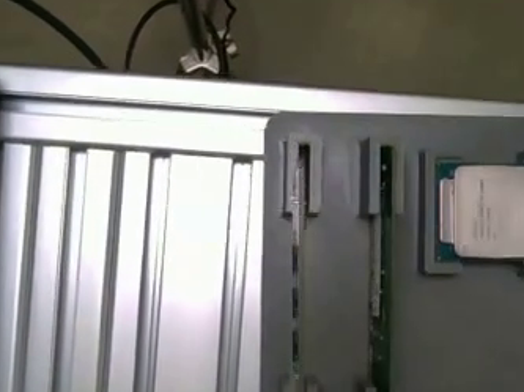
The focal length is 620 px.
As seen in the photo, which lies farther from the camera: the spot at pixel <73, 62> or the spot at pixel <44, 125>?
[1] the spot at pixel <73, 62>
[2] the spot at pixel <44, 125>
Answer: 1
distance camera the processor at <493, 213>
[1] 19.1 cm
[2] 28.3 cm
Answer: 2
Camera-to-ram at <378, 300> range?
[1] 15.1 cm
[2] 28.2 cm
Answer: 2
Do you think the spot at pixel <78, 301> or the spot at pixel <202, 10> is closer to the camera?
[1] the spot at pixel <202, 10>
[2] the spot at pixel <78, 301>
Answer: 2
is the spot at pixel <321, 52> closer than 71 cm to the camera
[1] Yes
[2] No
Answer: 2
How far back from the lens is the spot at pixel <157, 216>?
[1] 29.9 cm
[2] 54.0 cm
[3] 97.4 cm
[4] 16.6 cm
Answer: 1
